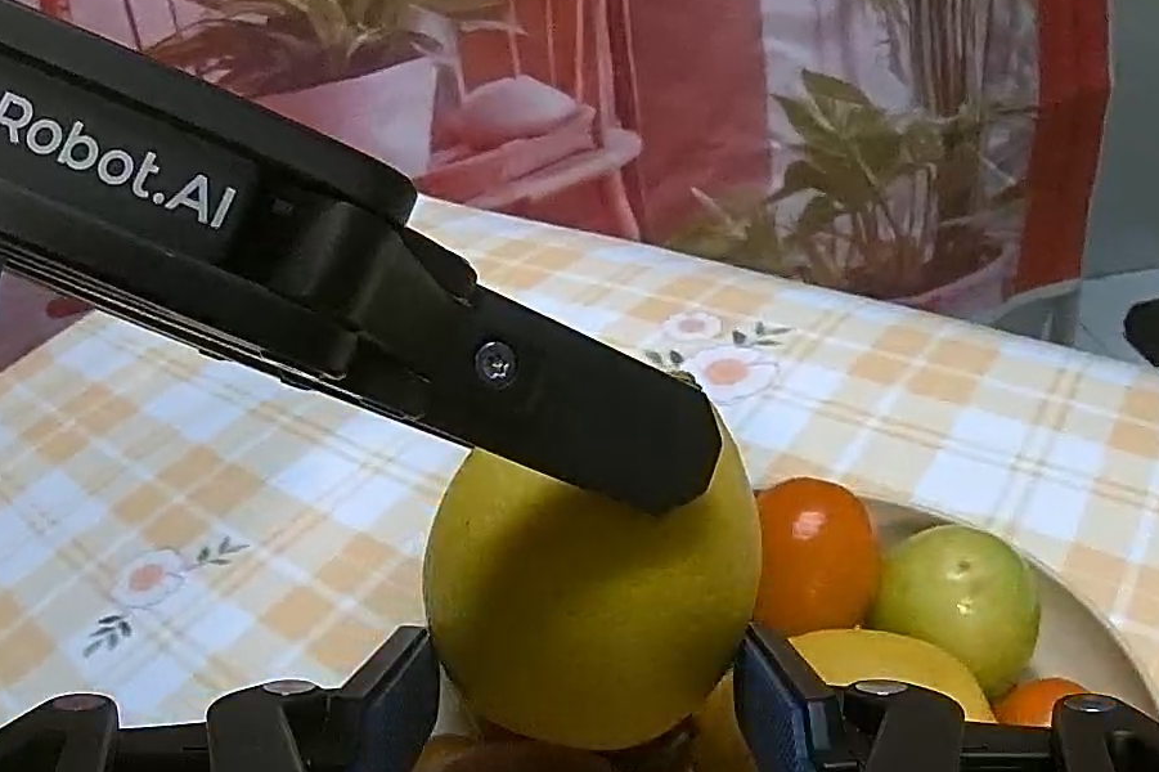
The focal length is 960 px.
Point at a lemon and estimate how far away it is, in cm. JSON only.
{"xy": [583, 623], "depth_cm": 12.4}
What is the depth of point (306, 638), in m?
0.284
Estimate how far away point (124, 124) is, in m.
0.068
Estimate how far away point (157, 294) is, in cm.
7.2
